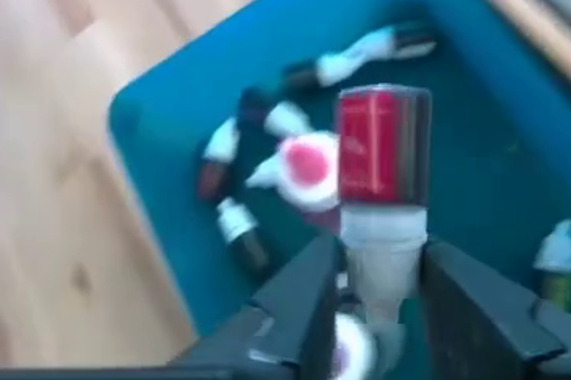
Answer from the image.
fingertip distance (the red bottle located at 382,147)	2.8cm.
